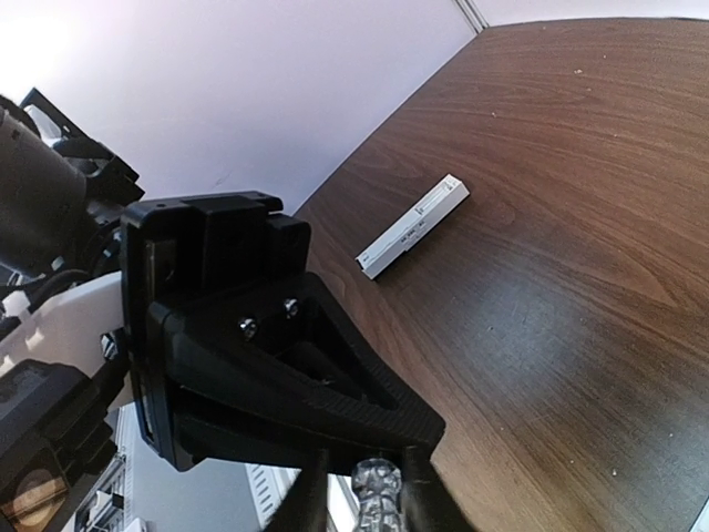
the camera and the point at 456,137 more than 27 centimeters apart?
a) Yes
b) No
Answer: a
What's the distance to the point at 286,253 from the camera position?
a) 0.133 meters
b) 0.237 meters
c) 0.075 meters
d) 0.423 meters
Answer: a
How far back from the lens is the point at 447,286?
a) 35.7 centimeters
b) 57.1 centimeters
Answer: a
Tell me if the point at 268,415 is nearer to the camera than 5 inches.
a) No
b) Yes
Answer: b
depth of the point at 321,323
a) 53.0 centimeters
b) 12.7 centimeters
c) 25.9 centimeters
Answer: b
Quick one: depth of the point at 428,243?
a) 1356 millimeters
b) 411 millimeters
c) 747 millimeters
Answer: b
